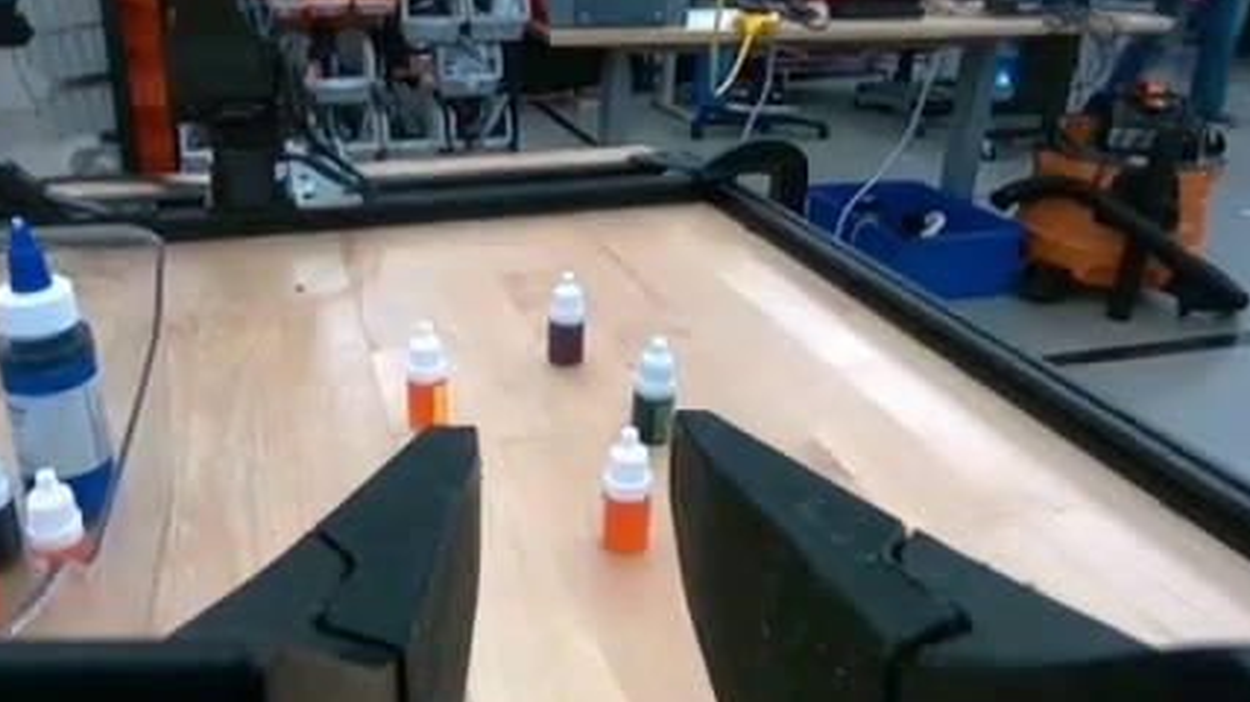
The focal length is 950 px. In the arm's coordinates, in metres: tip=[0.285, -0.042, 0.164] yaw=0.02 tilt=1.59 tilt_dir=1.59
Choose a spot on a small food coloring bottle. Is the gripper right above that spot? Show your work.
Small food coloring bottle: pixel (627, 472)
Where the gripper would land: below the image
Error right in the image ≈ 0.042 m
Error up in the image ≈ 0.211 m
Image right, in the arm's axes = (cos(yaw), sin(yaw)) = (cos(0.02), sin(0.02)) = (1.000, 0.020)
Image up, in the arm's axes = (-sin(yaw), cos(yaw)) = (-0.020, 1.000)
Move = error right · image right + error up · image up = 0.042 · (1.000, 0.020) + 0.211 · (-0.020, 1.000) = (0.038, 0.212) m
Target = tip + move = (0.285, -0.042) + (0.038, 0.212) = (0.323, 0.170) m
Distance to move = √(0.038² + 0.212²) = 0.215 m
Lined up (within 0.02 m)? 0.215 ≥ 0.02, so no
